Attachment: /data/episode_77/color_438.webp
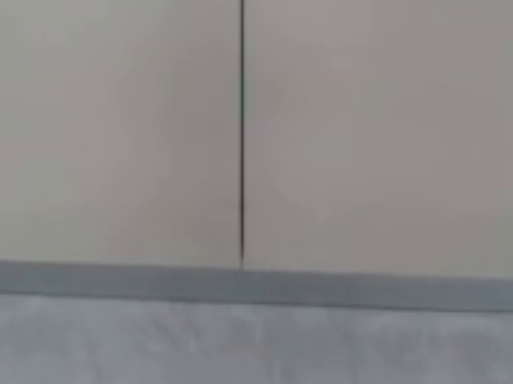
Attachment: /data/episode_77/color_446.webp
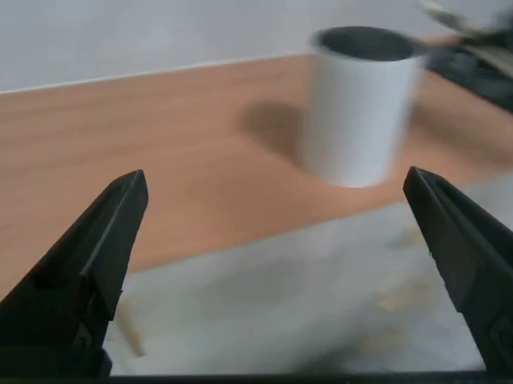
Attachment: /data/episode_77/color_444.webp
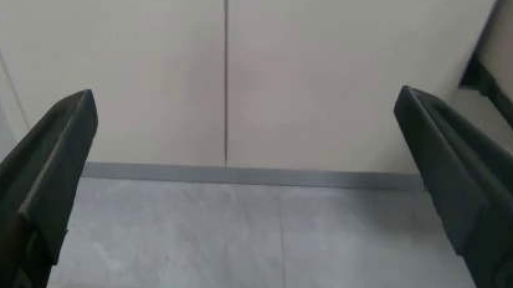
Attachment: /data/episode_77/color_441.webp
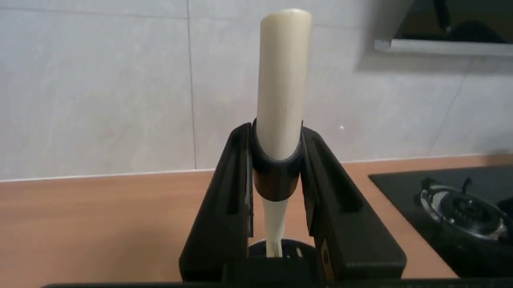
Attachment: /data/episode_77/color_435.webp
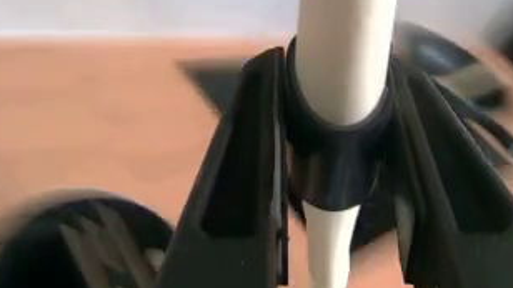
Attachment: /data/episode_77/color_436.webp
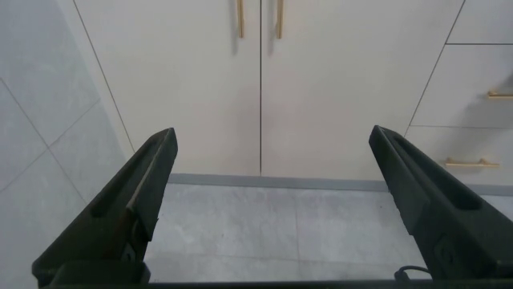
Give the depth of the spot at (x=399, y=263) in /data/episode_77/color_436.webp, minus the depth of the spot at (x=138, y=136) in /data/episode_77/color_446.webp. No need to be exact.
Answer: 17 cm
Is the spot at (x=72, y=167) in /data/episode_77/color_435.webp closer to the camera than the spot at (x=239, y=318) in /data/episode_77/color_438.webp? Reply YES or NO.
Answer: YES
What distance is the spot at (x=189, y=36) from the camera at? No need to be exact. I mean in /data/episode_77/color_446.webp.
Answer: 86 cm
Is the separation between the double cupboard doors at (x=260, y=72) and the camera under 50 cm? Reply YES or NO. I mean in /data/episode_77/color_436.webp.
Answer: NO
